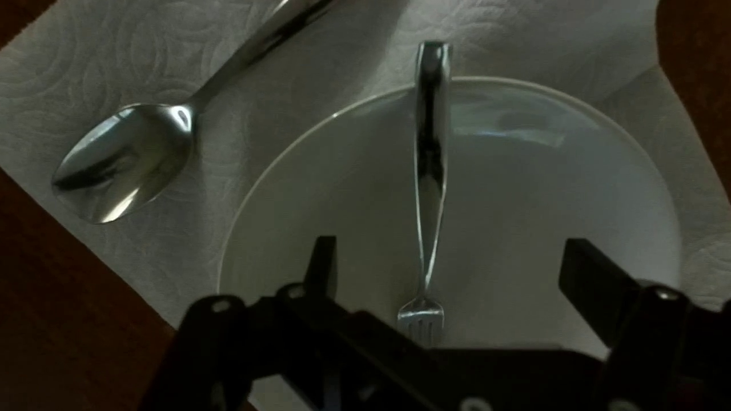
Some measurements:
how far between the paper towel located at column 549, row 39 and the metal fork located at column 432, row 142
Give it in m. 0.063 meters
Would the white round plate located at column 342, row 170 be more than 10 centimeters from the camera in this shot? Yes
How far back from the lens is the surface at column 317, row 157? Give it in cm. 17.1 centimeters
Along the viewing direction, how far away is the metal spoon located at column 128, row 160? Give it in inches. 6.8 inches
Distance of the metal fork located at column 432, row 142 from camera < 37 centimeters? Yes
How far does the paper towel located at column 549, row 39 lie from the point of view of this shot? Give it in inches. 6.7 inches
